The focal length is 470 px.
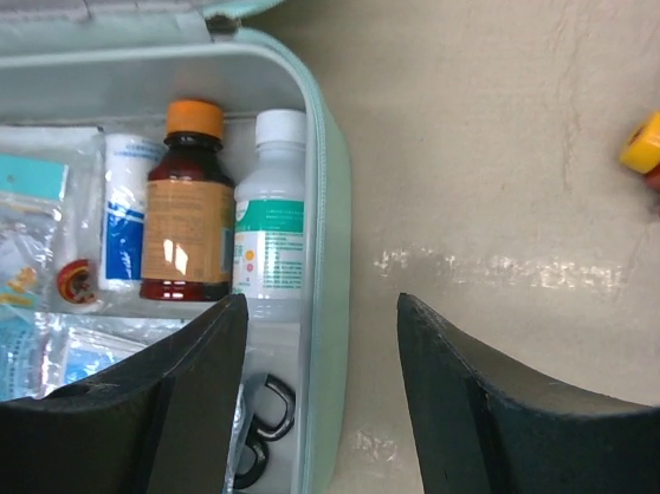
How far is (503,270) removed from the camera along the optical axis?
0.783 feet

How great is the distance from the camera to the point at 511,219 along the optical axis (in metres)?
0.24

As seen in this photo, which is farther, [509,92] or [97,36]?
[509,92]

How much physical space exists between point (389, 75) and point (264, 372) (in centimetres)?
17.5

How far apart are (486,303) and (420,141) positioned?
0.302 feet

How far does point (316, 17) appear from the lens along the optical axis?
0.27 m

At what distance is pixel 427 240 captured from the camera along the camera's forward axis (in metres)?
0.25

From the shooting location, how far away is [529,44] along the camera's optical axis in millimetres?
244

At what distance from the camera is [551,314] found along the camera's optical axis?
0.765ft

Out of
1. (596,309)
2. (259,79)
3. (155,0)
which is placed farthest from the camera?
(596,309)

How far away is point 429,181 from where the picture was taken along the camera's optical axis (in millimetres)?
248

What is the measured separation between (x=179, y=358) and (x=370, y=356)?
169mm

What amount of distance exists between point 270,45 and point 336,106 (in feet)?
0.28

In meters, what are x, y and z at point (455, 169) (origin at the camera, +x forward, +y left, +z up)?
(0.246, -0.066, 0.041)

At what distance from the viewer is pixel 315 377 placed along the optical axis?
172 mm

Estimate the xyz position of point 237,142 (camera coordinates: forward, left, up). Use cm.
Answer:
(25.2, 5.0, 5.7)

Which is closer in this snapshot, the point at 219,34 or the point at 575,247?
the point at 219,34

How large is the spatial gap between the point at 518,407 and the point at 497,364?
30 millimetres

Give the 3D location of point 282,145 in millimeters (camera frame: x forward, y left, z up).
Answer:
(218, 22, 47)

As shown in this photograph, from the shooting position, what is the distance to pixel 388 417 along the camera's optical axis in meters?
0.24

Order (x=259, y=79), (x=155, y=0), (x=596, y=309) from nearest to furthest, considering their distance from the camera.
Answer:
(x=155, y=0) → (x=259, y=79) → (x=596, y=309)

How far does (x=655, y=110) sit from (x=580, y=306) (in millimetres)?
104
